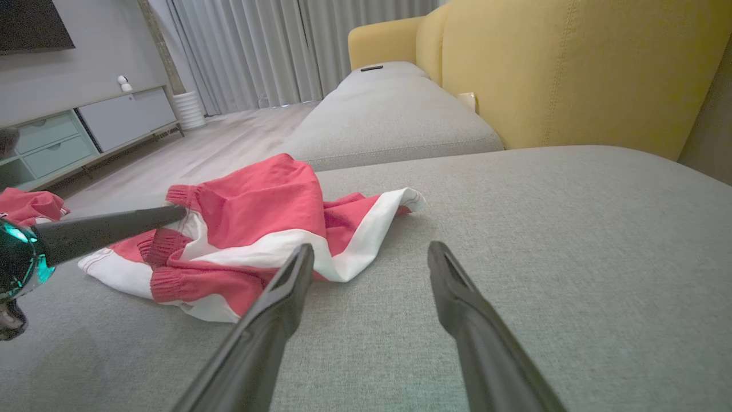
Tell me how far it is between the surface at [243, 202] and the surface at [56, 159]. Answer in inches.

95.1 in

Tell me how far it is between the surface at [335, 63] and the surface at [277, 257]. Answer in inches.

152.5 in

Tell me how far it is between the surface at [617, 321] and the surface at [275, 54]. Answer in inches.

161.3 in

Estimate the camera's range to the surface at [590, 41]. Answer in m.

0.438 m

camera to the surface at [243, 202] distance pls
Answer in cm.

22.9 cm

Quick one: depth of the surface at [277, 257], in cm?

19.0 cm

